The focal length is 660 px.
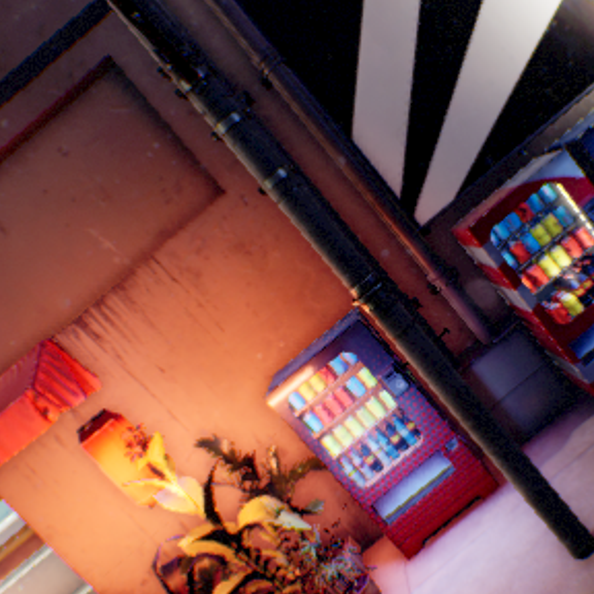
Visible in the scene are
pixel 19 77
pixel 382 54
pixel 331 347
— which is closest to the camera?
pixel 331 347

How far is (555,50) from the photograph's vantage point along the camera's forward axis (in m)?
6.12

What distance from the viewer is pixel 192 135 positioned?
660 centimetres

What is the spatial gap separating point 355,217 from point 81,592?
19.7ft

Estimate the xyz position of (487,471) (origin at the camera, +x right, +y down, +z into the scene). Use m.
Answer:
(1.79, 1.62, 5.87)

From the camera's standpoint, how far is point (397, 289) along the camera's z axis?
20.7 feet

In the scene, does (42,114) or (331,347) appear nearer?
(331,347)

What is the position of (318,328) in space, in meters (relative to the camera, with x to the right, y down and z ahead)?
(0.26, 0.34, 6.73)

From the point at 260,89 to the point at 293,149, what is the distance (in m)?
0.63

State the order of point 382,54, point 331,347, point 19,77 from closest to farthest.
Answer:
point 331,347, point 382,54, point 19,77

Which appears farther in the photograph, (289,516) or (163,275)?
(163,275)

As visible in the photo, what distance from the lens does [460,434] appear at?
20.9 ft

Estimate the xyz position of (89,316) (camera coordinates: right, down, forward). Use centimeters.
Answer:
(-199, 21, 685)

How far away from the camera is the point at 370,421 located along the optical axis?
6009mm

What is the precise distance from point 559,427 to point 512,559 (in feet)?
5.33

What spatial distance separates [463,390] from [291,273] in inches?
112

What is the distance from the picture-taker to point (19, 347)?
7216mm

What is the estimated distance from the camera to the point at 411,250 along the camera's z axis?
625cm

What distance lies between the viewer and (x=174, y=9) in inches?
256

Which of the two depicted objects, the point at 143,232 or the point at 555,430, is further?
the point at 143,232

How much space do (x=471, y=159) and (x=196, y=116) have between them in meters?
2.67

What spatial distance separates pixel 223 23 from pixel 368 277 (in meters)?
3.27

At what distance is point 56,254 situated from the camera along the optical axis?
7.09 m
